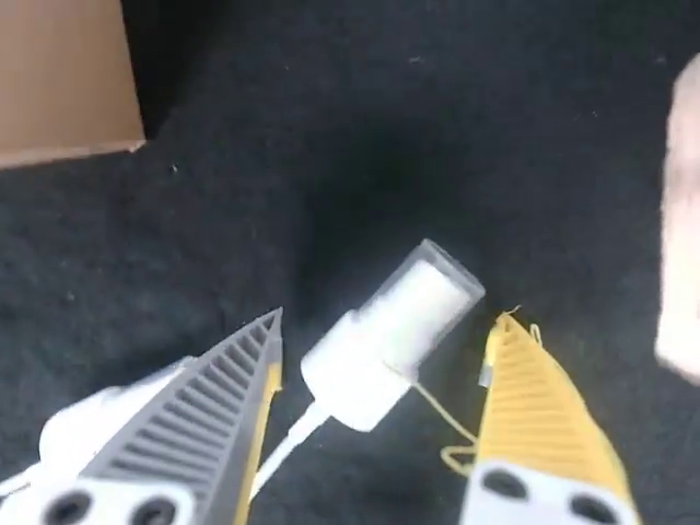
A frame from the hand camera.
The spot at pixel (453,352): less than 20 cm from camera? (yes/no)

Yes

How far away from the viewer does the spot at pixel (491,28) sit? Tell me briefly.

About 11.5 cm from the camera.

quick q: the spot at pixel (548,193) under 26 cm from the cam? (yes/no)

Yes

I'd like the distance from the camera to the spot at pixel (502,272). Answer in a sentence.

I'd estimate 12.8 cm.

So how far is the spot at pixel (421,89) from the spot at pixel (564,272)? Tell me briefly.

Approximately 5.7 cm.

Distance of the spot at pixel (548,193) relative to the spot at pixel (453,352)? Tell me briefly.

roughly 4.9 cm

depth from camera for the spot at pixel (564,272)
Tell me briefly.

Estimated at 12.4 cm.

